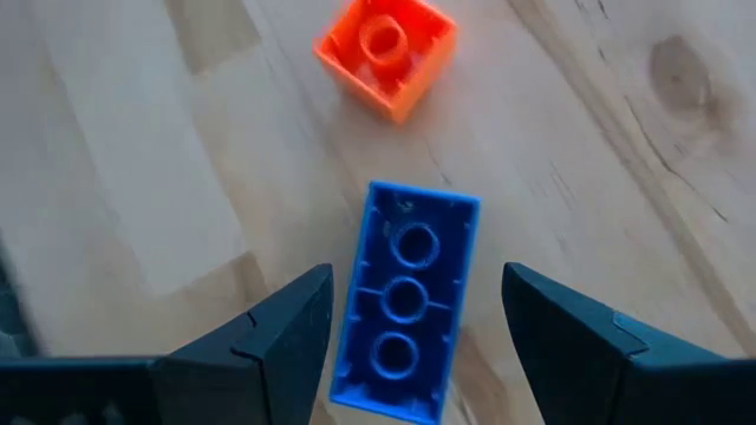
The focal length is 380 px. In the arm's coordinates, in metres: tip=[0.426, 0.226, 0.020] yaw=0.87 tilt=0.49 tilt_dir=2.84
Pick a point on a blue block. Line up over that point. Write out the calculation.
Blue block: at (403, 313)
Going straight down, the gripper lands at: (423, 278)
Error right in the image ≈ -0.005 m
Error up in the image ≈ -0.010 m
Image right, in the arm's axes = (cos(yaw), sin(yaw)) = (cos(0.87), sin(0.87)) = (0.645, 0.764)
Image up, in the arm's axes = (-sin(yaw), cos(yaw)) = (-0.764, 0.645)
Move = error right × image right + error up × image up = -0.005 × (0.645, 0.764) + (-0.010) × (-0.764, 0.645) = (0.004, -0.010) m
Goal = tip + move = (0.426, 0.226) + (0.004, -0.010) = (0.430, 0.216) m
Length of the move = √(0.004² + (-0.010)²) = 0.011 m
Already lined up (within 0.02 m)? 0.011 < 0.02, so yes
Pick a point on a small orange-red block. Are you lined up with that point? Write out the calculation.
Small orange-red block: at (384, 51)
Going straight down, the gripper lands at: (423, 278)
Error right in the image ≈ -0.011 m
Error up in the image ≈ 0.069 m
Image right, in the arm's axes = (cos(yaw), sin(yaw)) = (cos(0.87), sin(0.87)) = (0.645, 0.764)
Image up, in the arm's axes = (-sin(yaw), cos(yaw)) = (-0.764, 0.645)
Move = error right × image right + error up × image up = -0.011 × (0.645, 0.764) + 0.069 × (-0.764, 0.645) = (-0.060, 0.036) m
Goal = tip + move = (0.426, 0.226) + (-0.060, 0.036) = (0.366, 0.262) m
Length of the move = √((-0.060)² + 0.036²) = 0.070 m
Lined up (within 0.02 m)? 0.070 ≥ 0.02, so no
